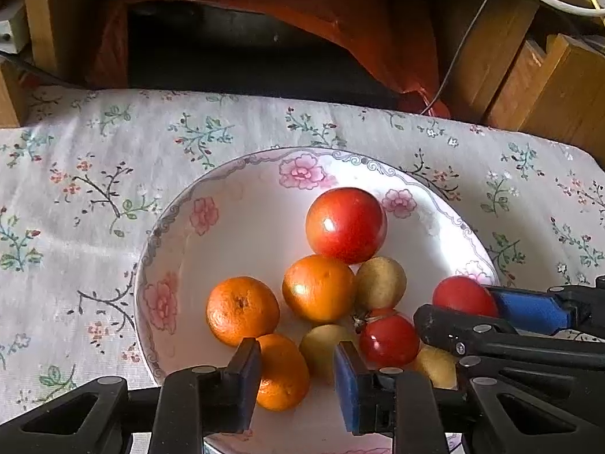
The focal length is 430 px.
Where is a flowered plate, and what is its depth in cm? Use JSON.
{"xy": [164, 288], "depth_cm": 19.9}
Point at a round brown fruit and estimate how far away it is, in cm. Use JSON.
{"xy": [380, 283], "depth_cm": 21.3}
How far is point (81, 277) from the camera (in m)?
0.218
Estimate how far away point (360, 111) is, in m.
0.331
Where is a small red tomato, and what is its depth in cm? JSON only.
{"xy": [389, 339], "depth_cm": 19.8}
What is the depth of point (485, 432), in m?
0.079
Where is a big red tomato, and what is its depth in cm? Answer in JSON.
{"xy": [347, 223], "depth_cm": 21.6}
